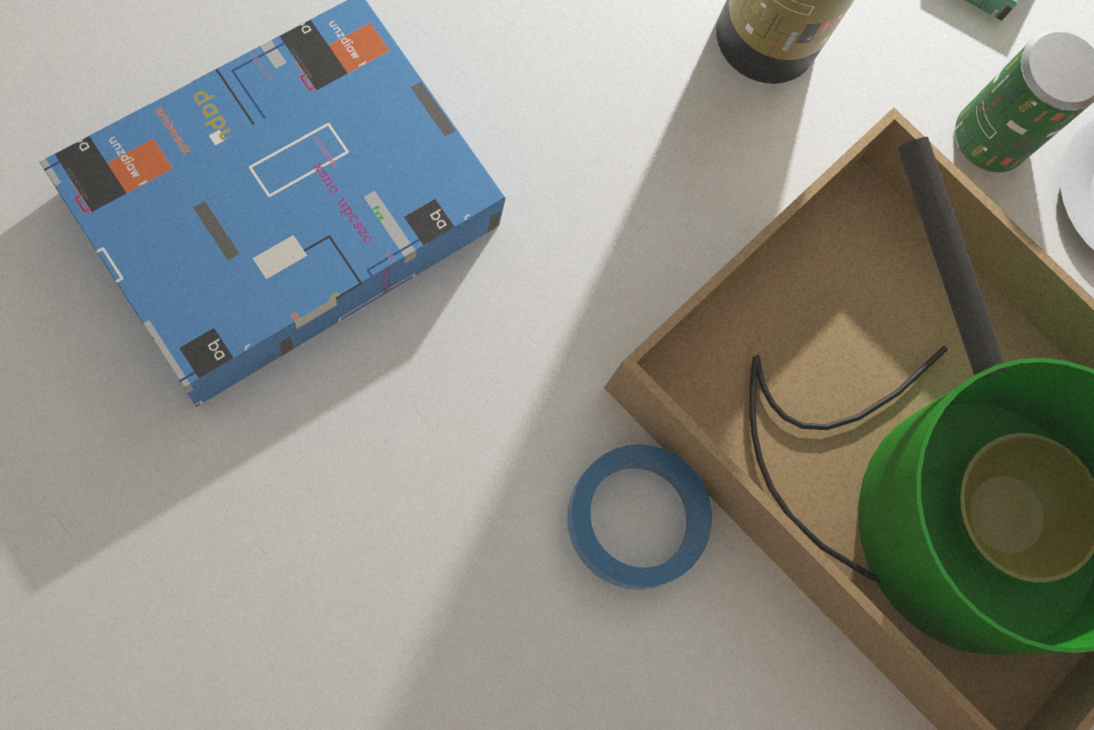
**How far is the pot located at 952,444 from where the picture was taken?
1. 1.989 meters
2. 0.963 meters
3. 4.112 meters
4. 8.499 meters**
2

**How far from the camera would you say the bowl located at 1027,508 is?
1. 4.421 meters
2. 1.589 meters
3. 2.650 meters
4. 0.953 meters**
4

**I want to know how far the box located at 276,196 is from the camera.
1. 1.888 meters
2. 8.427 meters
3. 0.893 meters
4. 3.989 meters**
3

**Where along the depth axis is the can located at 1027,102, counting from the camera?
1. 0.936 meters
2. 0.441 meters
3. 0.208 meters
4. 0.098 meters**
1

